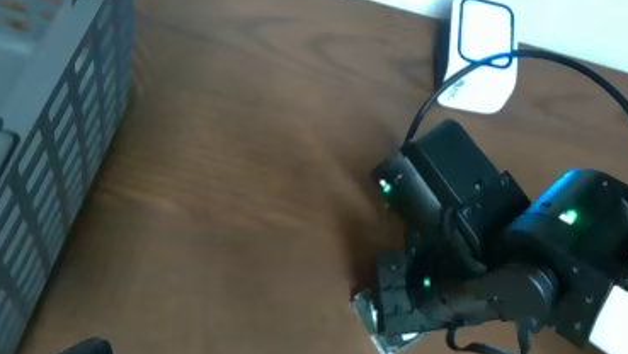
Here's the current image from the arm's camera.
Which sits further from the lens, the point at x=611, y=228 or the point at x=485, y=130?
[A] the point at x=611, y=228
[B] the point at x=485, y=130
[B] the point at x=485, y=130
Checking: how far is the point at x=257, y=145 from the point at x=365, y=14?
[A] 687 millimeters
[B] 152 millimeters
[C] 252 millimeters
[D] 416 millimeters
[C] 252 millimeters
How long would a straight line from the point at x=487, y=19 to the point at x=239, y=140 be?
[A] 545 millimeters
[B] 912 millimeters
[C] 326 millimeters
[C] 326 millimeters
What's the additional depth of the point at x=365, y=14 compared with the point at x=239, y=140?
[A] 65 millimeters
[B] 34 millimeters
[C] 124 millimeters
[C] 124 millimeters
